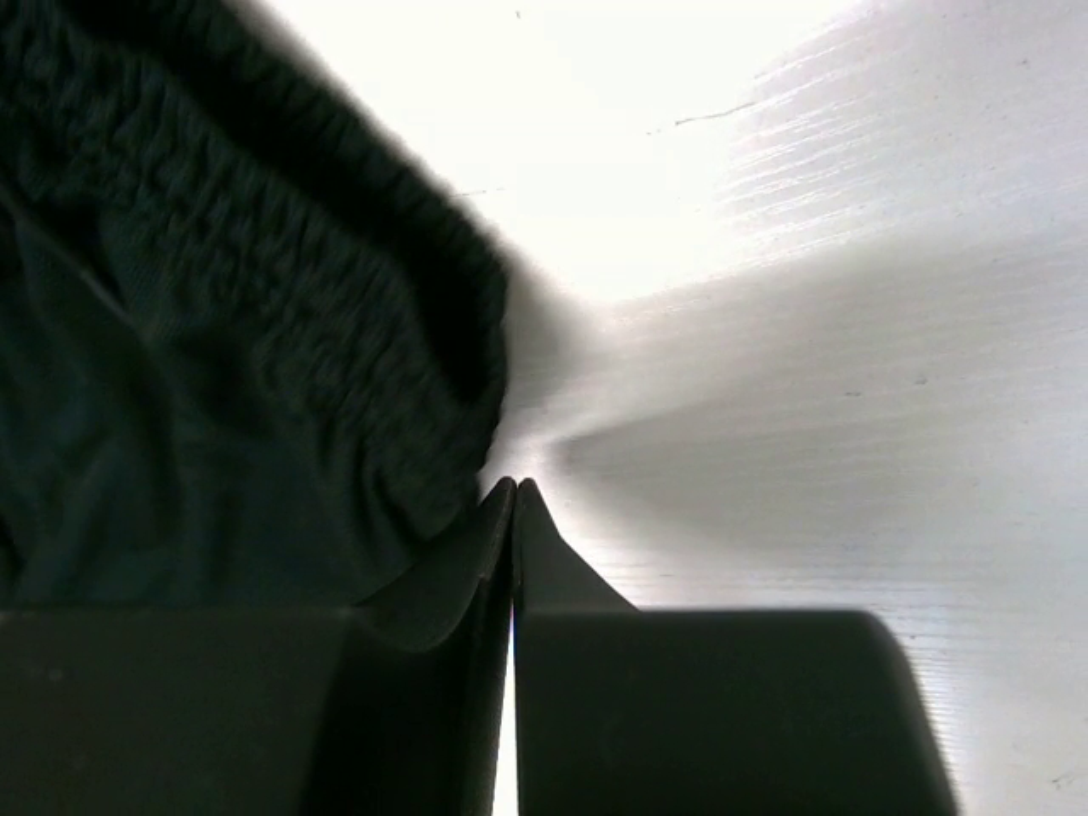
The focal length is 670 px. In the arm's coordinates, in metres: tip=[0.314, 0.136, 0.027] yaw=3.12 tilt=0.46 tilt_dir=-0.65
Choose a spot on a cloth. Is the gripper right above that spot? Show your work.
Cloth: pixel (255, 356)
Where the gripper would land: (547, 450)
Error right in the picture ≈ -0.066 m
Error up in the picture ≈ 0.023 m
Picture right, in the arm's axes = (cos(yaw), sin(yaw)) = (cos(3.12), sin(3.12)) = (-1.000, 0.022)
Picture up, in the arm's axes = (-sin(yaw), cos(yaw)) = (-0.022, -1.000)
Move = error right × picture right + error up × picture up = -0.066 × (-1.000, 0.022) + 0.023 × (-0.022, -1.000) = (0.065, -0.024) m
New position = tip + move = (0.314, 0.136) + (0.065, -0.024) = (0.379, 0.112) m
Distance to move = √(0.065² + (-0.024)²) = 0.069 m
Lined up (within 0.02 m)? 0.069 ≥ 0.02, so no
